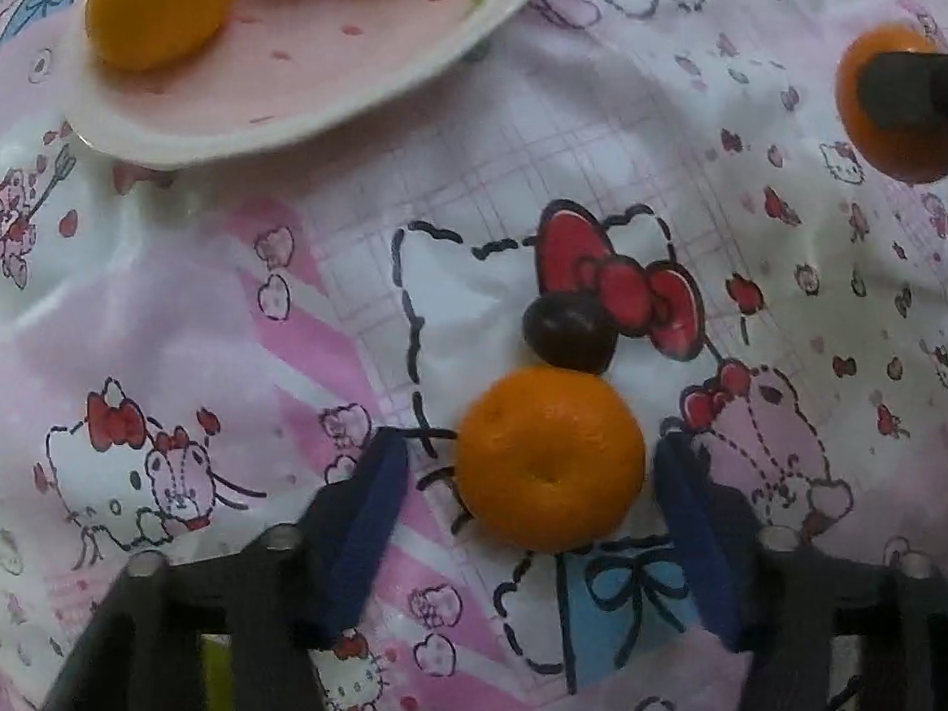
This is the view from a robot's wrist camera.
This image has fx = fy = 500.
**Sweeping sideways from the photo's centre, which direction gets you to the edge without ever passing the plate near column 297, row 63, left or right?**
right

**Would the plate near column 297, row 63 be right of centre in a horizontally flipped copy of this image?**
yes

